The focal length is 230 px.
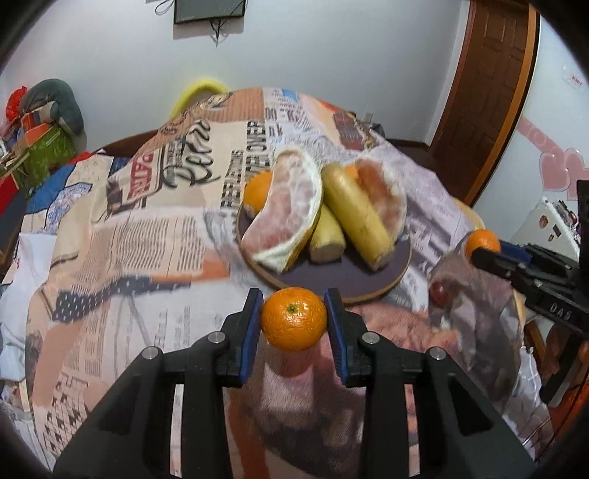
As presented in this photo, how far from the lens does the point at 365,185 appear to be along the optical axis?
22.2cm

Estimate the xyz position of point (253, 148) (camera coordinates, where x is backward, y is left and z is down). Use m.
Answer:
(-0.420, 0.082, -0.176)

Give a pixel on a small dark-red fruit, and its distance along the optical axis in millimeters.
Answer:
(438, 291), 191 millimeters

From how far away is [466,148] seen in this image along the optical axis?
4.999 ft

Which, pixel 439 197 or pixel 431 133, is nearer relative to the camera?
pixel 439 197

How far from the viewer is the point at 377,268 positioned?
8.30 inches

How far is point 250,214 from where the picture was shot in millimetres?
224

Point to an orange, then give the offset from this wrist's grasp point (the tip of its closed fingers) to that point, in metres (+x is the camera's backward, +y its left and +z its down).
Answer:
(258, 190), offset (-0.087, 0.036, -0.082)

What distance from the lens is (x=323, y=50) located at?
110.9 centimetres

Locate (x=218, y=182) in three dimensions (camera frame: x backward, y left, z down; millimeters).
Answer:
(-291, 105, -76)

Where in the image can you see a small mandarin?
[293,321]

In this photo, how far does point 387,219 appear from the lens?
22.2cm

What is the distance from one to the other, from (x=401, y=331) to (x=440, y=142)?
2373mm

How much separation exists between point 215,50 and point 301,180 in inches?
53.14

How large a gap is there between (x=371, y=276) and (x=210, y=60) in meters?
1.44

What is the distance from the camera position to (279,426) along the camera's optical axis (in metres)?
0.11

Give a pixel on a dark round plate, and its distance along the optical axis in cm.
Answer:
(342, 277), 20.9 cm

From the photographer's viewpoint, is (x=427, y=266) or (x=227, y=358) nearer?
(x=227, y=358)

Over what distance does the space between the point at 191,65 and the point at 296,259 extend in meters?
1.41

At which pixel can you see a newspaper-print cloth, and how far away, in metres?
[155, 236], 0.208 metres

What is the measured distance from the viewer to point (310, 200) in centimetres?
19.9

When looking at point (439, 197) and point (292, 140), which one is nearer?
point (439, 197)
